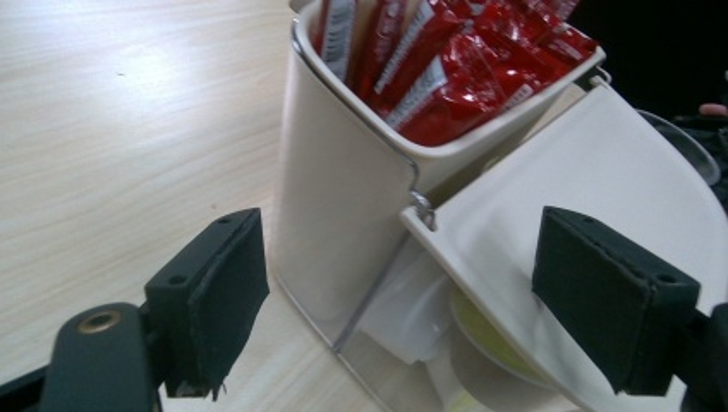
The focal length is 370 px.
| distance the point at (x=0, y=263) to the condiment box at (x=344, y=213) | 17.4 cm |
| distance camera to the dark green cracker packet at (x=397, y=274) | dark green cracker packet not visible |
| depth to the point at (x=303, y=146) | 12.7 cm |
